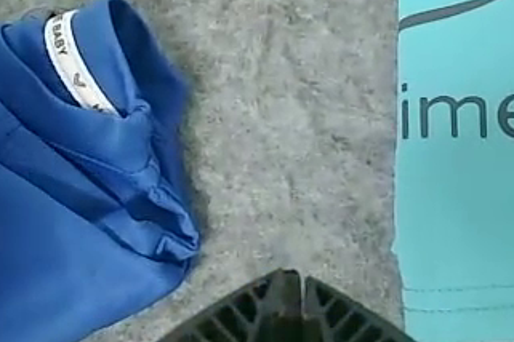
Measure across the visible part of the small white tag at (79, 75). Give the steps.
True span ~ 3.6 cm
Edge pixels: (54, 16), (93, 108)
Apparent span = sqrt((93 - 54)**2 + (108 - 16)**2) = 100 px
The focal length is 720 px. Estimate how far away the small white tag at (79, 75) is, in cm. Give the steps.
Distance from the camera = focal length * true span / apparent span = 720 * 3.6 / 100 = 25.9 cm
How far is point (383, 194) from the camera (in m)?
0.27
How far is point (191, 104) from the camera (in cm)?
27.9
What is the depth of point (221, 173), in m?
0.27
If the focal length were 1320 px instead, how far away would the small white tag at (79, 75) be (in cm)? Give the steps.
Distance from the camera = focal length * true span / apparent span = 1320 * 3.6 / 100 = 47.5 cm
